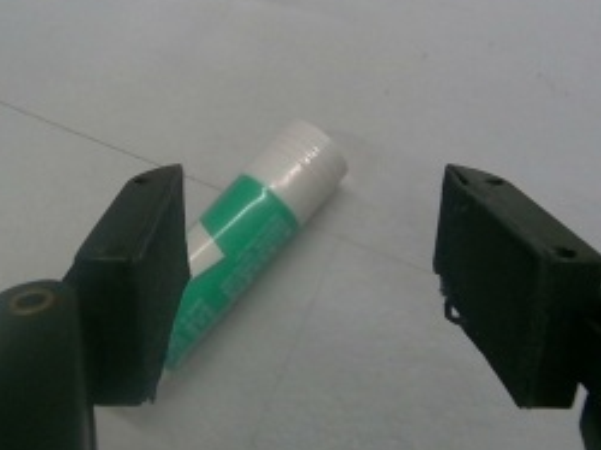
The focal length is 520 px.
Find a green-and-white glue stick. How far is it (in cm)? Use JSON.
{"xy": [275, 193], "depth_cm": 15.6}
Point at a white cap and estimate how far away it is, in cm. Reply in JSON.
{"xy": [299, 169], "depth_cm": 16.0}
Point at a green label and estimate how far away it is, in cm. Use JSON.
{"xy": [251, 222], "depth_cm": 15.3}
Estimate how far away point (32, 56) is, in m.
0.224
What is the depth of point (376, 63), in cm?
20.3
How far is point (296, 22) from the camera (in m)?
0.216
